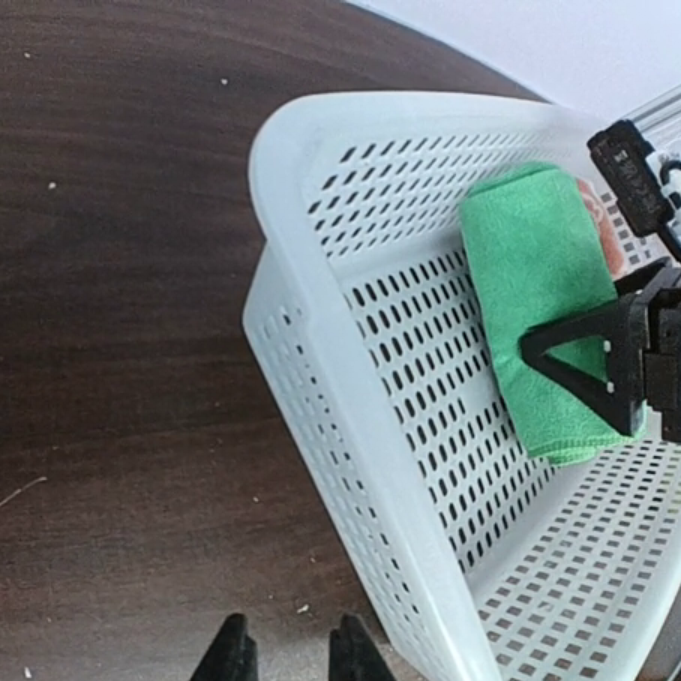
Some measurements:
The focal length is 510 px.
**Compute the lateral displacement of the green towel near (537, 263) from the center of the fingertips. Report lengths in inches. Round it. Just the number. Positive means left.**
-5

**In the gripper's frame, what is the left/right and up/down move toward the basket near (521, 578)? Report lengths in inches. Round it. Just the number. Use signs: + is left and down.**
(-5, 5)

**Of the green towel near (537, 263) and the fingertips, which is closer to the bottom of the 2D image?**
the fingertips

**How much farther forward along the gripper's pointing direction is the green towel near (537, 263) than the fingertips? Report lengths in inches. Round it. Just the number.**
7

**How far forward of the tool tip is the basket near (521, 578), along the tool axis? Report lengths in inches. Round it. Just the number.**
5

